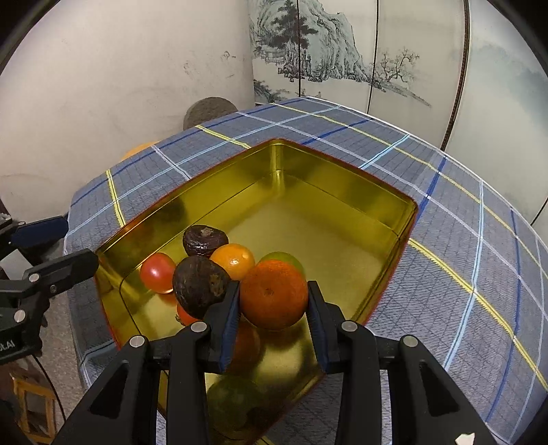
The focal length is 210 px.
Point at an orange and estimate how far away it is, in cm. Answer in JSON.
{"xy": [273, 289], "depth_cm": 9.8}
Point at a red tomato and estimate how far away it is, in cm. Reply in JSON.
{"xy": [157, 271], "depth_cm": 14.4}
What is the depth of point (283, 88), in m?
1.223
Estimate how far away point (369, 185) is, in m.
0.185
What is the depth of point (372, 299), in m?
0.134
